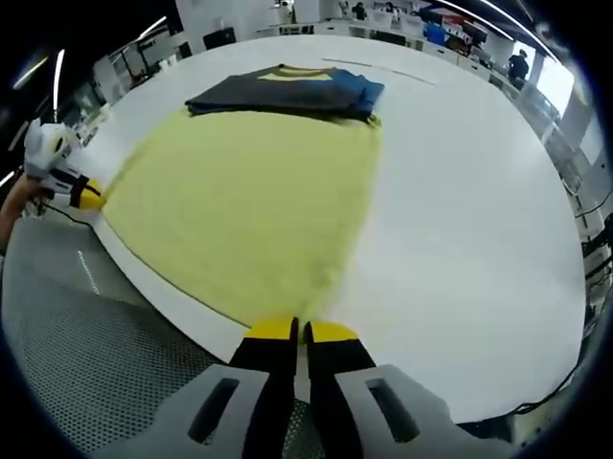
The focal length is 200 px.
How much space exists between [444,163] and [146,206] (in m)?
0.34

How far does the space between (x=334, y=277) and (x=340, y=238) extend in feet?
0.10

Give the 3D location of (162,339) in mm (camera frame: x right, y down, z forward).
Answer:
(-121, 95, 125)

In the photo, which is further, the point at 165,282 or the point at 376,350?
the point at 165,282

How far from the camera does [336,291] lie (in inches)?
4.96

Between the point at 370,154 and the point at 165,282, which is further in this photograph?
the point at 370,154

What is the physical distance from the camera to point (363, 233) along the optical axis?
144mm

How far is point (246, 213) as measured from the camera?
16.0 centimetres

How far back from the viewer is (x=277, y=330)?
0.309 feet

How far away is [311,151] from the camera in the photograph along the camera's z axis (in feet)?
0.62

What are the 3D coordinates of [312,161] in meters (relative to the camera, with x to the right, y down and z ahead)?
(0.009, -0.065, 0.182)

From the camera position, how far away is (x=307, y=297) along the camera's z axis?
0.411ft

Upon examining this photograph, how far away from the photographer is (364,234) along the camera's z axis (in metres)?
0.14

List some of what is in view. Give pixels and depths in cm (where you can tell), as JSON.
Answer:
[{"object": "grey perforated floor mat", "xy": [96, 324]}, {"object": "white table", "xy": [460, 220], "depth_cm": 14.2}]

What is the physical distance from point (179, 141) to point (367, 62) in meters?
0.46

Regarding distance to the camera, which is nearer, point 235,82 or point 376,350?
point 376,350

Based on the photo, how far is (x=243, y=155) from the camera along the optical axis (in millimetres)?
196

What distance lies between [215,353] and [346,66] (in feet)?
1.73
